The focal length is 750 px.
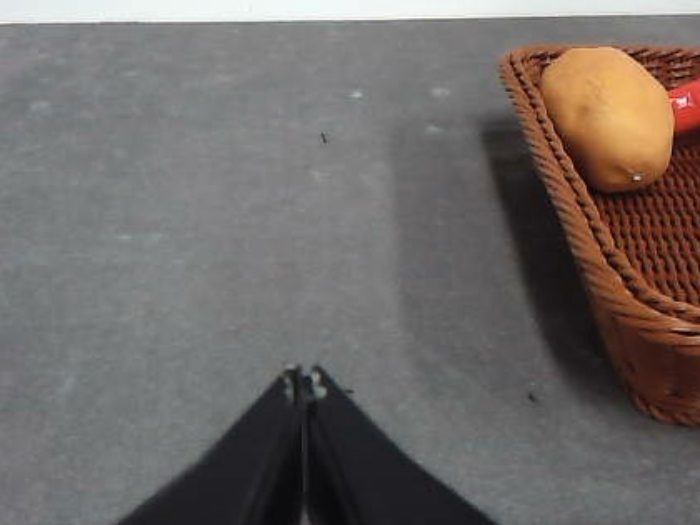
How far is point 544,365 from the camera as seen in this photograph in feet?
1.05

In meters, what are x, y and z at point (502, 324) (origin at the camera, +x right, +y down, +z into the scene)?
(0.068, 0.027, 0.342)

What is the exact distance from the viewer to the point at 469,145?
493mm

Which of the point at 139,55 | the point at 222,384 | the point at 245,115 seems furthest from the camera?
the point at 139,55

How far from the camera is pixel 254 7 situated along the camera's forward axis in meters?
0.71

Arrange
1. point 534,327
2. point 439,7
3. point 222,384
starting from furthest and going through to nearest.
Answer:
point 439,7 > point 534,327 > point 222,384

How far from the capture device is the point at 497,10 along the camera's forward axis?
73.4 centimetres

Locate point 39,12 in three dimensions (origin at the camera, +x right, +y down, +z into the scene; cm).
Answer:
(-29.1, -23.5, 69.0)

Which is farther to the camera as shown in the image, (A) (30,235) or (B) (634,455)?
(A) (30,235)

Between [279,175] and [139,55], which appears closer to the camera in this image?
[279,175]

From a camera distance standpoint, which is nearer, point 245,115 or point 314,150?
point 314,150

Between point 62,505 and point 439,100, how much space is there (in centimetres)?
39.7

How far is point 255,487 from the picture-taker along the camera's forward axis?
89 millimetres

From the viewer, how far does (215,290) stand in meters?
0.35

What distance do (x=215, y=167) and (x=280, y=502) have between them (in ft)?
1.24

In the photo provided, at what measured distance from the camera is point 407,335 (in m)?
0.33

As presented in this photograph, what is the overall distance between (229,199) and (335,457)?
1.123ft

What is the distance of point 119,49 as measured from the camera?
646 millimetres

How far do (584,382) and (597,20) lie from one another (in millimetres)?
514

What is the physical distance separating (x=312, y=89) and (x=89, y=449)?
364 mm

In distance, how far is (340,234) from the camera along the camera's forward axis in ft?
1.31

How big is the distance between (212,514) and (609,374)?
264 mm

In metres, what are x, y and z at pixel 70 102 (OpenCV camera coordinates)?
(-0.204, -0.117, 0.541)
